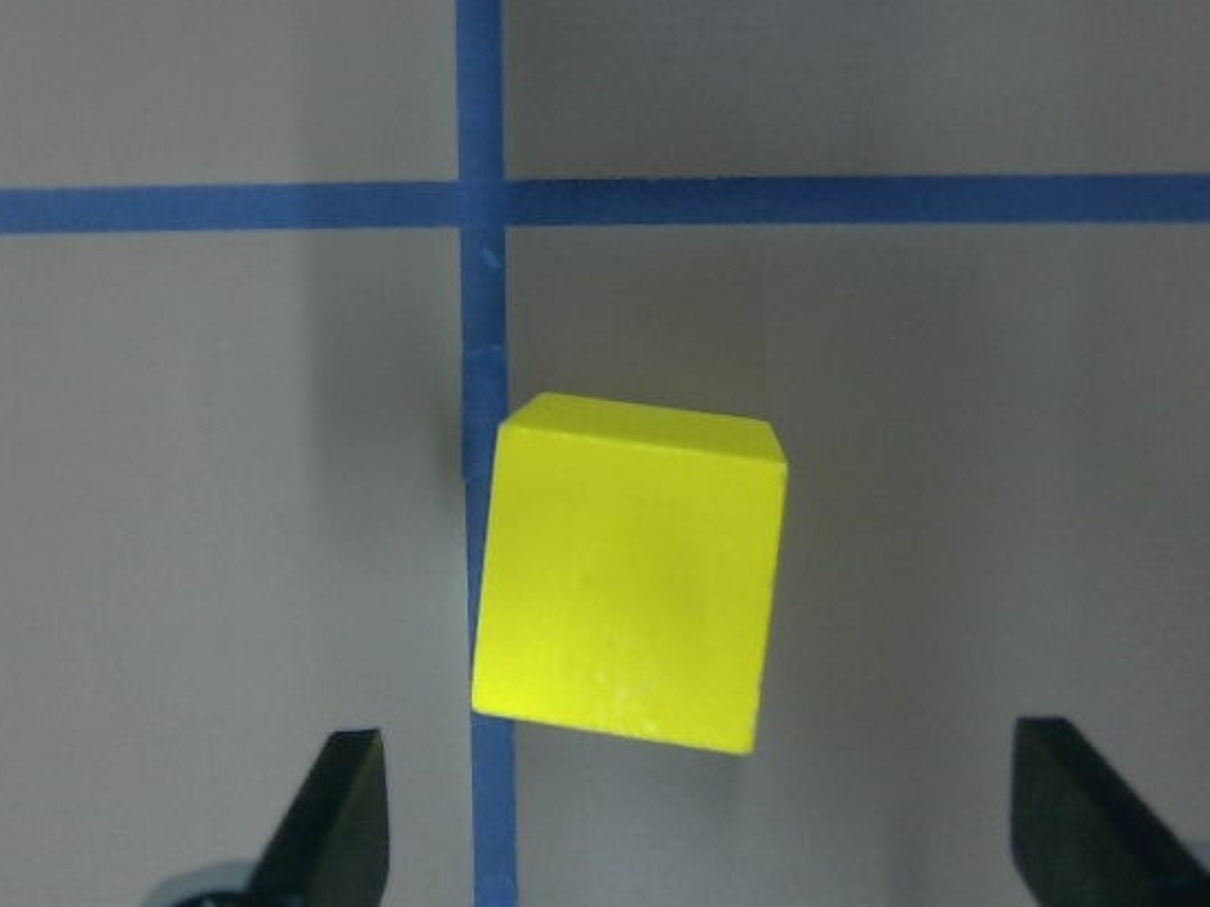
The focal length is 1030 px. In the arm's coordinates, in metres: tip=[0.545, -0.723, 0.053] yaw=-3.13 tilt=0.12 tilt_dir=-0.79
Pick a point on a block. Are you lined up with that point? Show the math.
Block: pixel (634, 513)
Where the gripper would land: (694, 719)
Gap right in the image ≈ -0.009 m
Gap up in the image ≈ 0.035 m
Image right, in the arm's axes = (cos(yaw), sin(yaw)) = (cos(-3.13), sin(-3.13)) = (-1.000, -0.012)
Image up, in the arm's axes = (-sin(yaw), cos(yaw)) = (0.012, -1.000)
Move = gap right * image right + gap up * image up = -0.009 * (-1.000, -0.012) + 0.035 * (0.012, -1.000) = (0.009, -0.035) m
Target = tip + move = (0.545, -0.723) + (0.009, -0.035) = (0.554, -0.758) m
Distance to move = sqrt(0.009^2 + (-0.035)^2) = 0.036 m
Lined up (within 0.02 m)? 0.036 >= 0.02, so no
